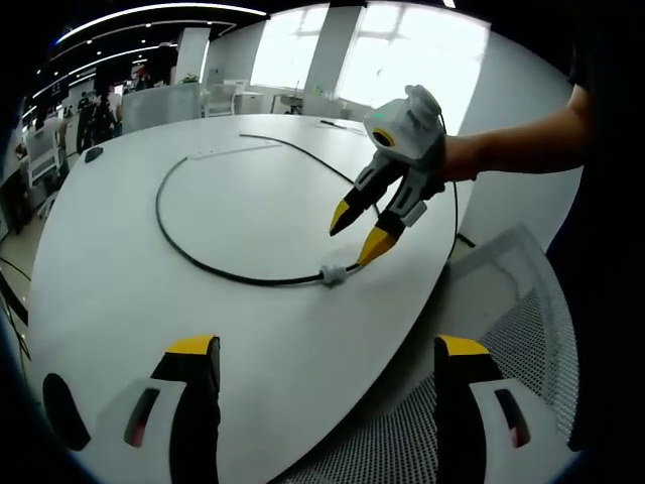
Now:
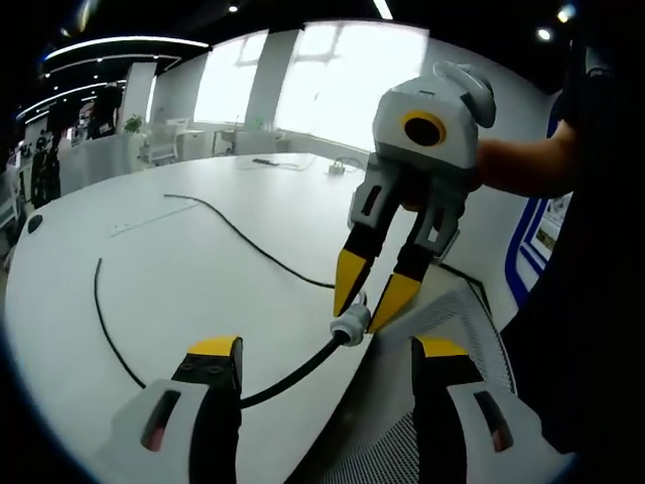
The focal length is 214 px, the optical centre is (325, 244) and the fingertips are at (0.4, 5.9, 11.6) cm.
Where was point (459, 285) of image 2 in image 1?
[517, 225]
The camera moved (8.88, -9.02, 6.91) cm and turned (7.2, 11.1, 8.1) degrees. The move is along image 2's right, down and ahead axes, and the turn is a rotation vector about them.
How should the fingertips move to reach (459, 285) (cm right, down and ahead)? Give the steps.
In image 1: (517, 225)
Lens distortion: too large to triangulate
Estimated depth ~ 23.4 cm
Right of the camera ~ 17.2 cm
Down from the camera ~ 5.3 cm
From the fingertips = (right, down, depth) - fingertips = (17.2, 5.3, 23.4) - (0.4, 5.9, 11.6) = (16.8, -0.6, 11.8) cm
Is that point where the fingertips would close? no
